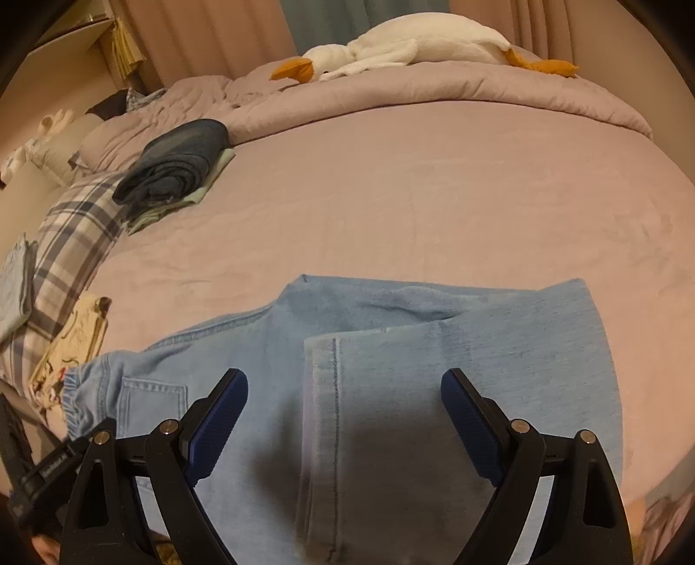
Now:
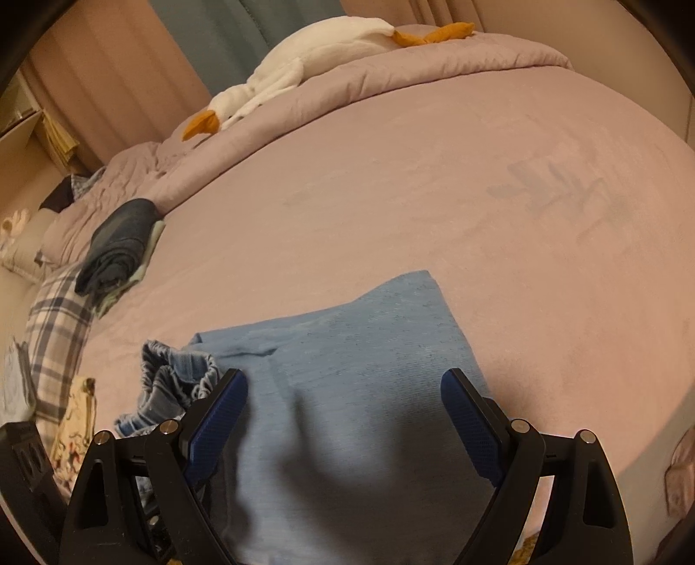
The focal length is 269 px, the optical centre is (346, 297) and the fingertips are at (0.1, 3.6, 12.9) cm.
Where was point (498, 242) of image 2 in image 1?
[612, 276]
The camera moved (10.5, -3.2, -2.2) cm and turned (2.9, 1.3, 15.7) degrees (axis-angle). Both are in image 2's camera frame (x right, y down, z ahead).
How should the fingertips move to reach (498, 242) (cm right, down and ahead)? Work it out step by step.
In image 1: (612, 276)
Lens distortion: too large to triangulate
Depth: about 17.7 cm
Right of the camera: about 11.5 cm
Down from the camera: about -4.2 cm
Offset = (right, down, depth) - fingertips = (11.5, -4.2, 17.7) - (0.1, 3.6, 12.9) = (11.4, -7.8, 4.8) cm
Between the fingers? no
